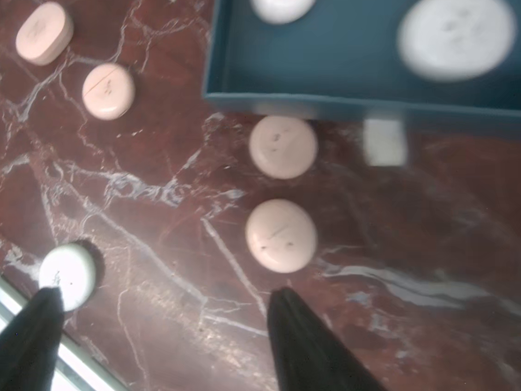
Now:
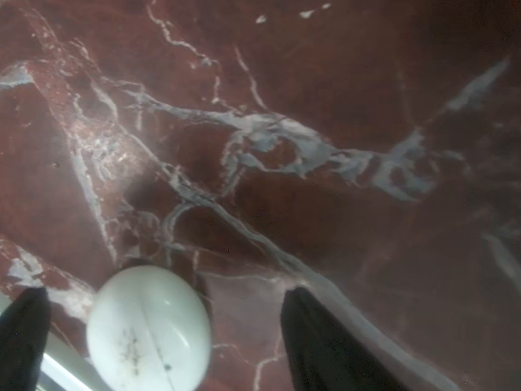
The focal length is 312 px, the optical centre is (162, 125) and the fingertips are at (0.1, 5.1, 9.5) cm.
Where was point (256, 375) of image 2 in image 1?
[118, 300]
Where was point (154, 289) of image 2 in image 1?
[69, 249]
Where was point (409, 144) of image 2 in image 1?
[172, 182]
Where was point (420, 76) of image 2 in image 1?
[173, 156]
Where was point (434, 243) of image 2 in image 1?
[184, 224]
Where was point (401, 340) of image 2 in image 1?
[177, 272]
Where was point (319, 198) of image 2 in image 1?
[141, 207]
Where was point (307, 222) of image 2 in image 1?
[137, 219]
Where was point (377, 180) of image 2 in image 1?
[162, 198]
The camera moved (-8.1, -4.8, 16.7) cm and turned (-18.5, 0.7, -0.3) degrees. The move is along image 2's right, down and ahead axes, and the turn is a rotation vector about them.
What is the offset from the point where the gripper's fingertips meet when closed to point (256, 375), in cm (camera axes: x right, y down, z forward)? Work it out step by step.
Same point in image 1: (118, 300)
Lens distortion: small
Corrected for the turn = (118, 300) rotated by (18.5, -0.7, 0.3) degrees = (119, 184)
Shift in y = 184 - 375 = -191 px
Pixels from centre = 184 - 125 = 59 px
Depth = (focal length * move down - pixels from centre * move ahead) / shift = (312 * (-4.8) - 59 * 16.7) / (-191) = (-1497.6 - 985.3) / (-191) = -2482.9 / (-191) = 13.0 cm
Right of the camera: about 3.9 cm
Down from the camera: about 9.7 cm
Offset = (right, down, depth) - fingertips = (3.9, 9.7, 13.0) - (0.1, 5.1, 9.5) = (3.8, 4.6, 3.5) cm
Between the fingers? no
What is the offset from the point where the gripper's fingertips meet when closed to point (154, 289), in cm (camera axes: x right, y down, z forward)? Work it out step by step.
Same point in image 1: (69, 249)
Lens distortion: small
Corrected for the turn = (69, 249) rotated by (18.5, -0.7, 0.3) degrees = (71, 142)
Shift in y = 142 - 289 = -147 px
Pixels from centre = 142 - 125 = 17 px
Depth = (focal length * move down - pixels from centre * move ahead) / shift = (312 * (-4.8) - 17 * 16.7) / (-147) = (-1497.6 - 283.9) / (-147) = -1781.5 / (-147) = 12.1 cm
Right of the camera: about -0.3 cm
Down from the camera: about 5.9 cm
Offset = (right, down, depth) - fingertips = (-0.3, 5.9, 12.1) - (0.1, 5.1, 9.5) = (-0.4, 0.8, 2.6) cm
Between the fingers? no
